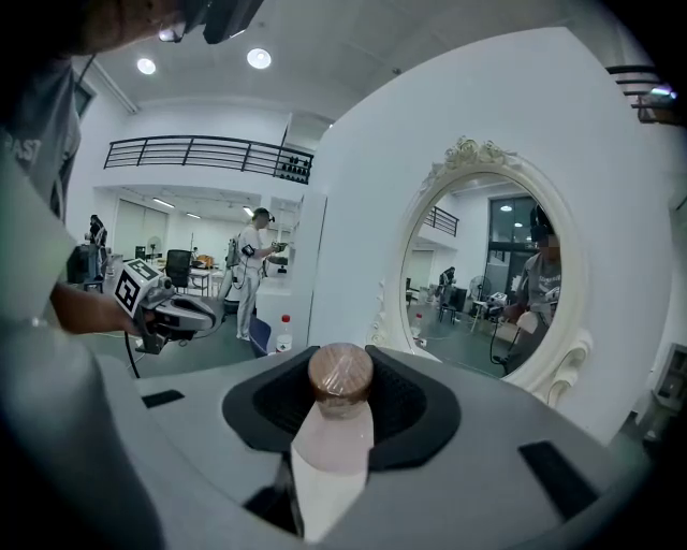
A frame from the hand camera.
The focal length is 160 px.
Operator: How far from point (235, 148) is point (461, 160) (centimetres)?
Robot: 513.7cm
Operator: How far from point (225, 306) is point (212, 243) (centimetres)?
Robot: 286.4cm
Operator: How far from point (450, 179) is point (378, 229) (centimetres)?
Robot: 36.7cm
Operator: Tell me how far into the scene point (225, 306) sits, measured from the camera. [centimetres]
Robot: 261.7cm
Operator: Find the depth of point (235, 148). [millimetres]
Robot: 3164mm
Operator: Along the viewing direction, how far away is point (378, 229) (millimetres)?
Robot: 715mm
